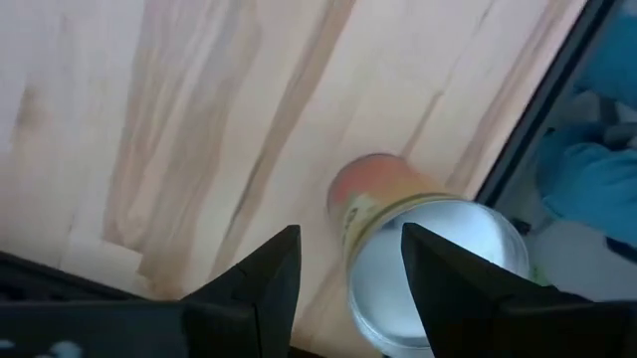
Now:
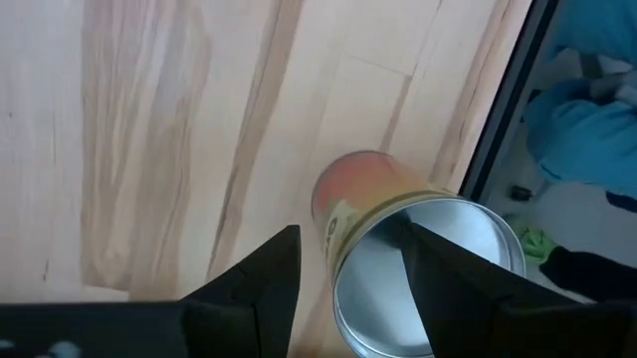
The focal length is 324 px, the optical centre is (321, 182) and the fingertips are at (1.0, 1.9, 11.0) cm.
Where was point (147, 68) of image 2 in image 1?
[198, 47]
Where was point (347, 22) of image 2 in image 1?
[390, 32]
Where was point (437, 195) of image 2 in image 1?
[453, 197]
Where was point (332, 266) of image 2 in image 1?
[349, 252]
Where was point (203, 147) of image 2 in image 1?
[236, 129]
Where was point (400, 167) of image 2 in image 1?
[418, 172]
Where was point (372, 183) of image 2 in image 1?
[396, 181]
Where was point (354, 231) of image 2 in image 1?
[373, 221]
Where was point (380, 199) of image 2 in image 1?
[399, 195]
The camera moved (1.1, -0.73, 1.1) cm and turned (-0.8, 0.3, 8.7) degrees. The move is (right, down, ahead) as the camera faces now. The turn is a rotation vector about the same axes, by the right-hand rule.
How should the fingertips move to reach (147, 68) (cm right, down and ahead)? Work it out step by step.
Match in image 1: (198, 47)
Lens distortion: small
With the camera's turn undone = (198, 47) rotated by (0.8, -0.3, -8.7) degrees = (176, 62)
Disparity in x = 176 - 147 = 29 px
Pixels from centre = 176 - 321 = -145 px
Depth = (focal length · move right - pixels from centre · move ahead) / disparity = (324 · 1.1 - (-145) · 1.1) / 29 = (356.4 - (-159.5)) / 29 = 515.9 / 29 = 17.8 cm
Right of the camera ≈ -9.7 cm
Down from the camera ≈ -6.4 cm
Offset = (right, down, depth) - fingertips = (-9.7, -6.4, 17.8) - (1.0, 1.9, 11.0) = (-10.7, -8.3, 6.8) cm
Between the fingers? no
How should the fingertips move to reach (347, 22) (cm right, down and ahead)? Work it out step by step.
Match in image 1: (390, 32)
Lens distortion: small
With the camera's turn undone = (390, 32) rotated by (0.8, -0.3, -8.7) degrees = (365, 18)
Disparity in x = 365 - 347 = 18 px
Pixels from centre = 365 - 321 = 44 px
Depth = (focal length · move right - pixels from centre · move ahead) / disparity = (324 · 1.1 - 44 · 1.1) / 18 = (356.4 - 48.4) / 18 = 308 / 18 = 17.1 cm
Right of the camera = (x - centre x) · depth / focal length = (347 - 321) · 17.1 / 324 = 1.4 cm
Down from the camera = (y - centre y) · depth / focal length = (22 - 182) · 17.1 / 324 = -8.4 cm
Offset = (right, down, depth) - fingertips = (1.4, -8.4, 17.1) - (1.0, 1.9, 11.0) = (0.4, -10.3, 6.1) cm
Between the fingers? no
